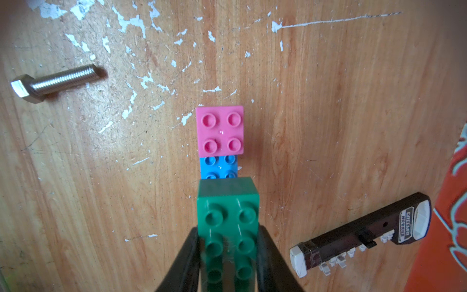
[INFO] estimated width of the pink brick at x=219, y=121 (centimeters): 3
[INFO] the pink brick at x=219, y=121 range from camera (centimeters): 9
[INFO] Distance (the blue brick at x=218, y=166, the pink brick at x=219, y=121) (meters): 0.03
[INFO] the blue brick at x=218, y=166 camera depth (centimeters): 10
